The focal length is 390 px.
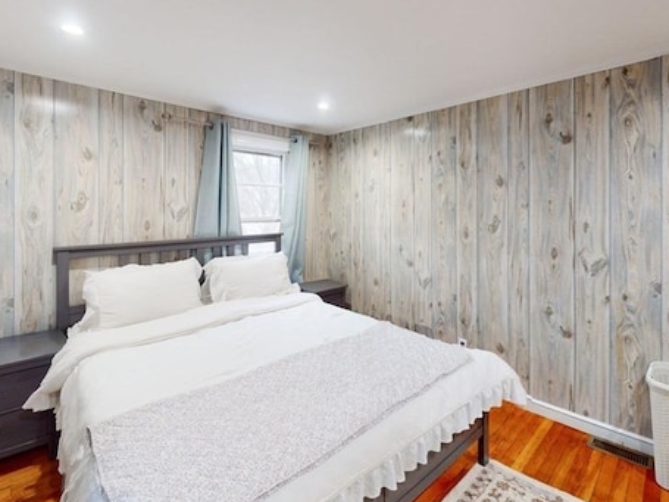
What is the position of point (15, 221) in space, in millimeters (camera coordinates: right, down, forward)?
(-1996, -184, 2605)

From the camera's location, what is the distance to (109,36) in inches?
82.0

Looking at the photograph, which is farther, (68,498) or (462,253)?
(462,253)

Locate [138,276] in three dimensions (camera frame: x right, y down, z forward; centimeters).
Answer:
(-129, 17, 269)

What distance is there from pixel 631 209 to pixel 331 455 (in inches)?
86.4

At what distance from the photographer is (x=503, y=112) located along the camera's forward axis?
2.77 meters

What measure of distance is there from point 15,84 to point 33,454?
2242 mm

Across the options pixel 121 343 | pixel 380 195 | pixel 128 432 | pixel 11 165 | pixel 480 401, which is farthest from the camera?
pixel 380 195

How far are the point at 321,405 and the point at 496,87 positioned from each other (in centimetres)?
244

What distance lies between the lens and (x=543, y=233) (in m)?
2.59

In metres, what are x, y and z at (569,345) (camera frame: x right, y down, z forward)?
(1.58, 0.63, 2.50)

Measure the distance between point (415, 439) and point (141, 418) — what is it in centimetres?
102

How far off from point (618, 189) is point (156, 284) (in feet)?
9.85

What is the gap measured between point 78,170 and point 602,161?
3.44 m

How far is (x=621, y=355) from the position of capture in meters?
2.27

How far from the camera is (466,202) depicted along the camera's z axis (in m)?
3.04

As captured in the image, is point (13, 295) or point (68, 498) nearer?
point (68, 498)

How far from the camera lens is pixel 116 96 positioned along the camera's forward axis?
2.95 metres

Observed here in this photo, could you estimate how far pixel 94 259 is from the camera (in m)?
2.90

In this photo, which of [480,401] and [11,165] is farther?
[11,165]

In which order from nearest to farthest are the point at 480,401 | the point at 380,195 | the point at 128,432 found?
1. the point at 128,432
2. the point at 480,401
3. the point at 380,195

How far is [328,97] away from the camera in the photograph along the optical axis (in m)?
3.02

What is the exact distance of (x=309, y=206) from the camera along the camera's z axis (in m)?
4.21
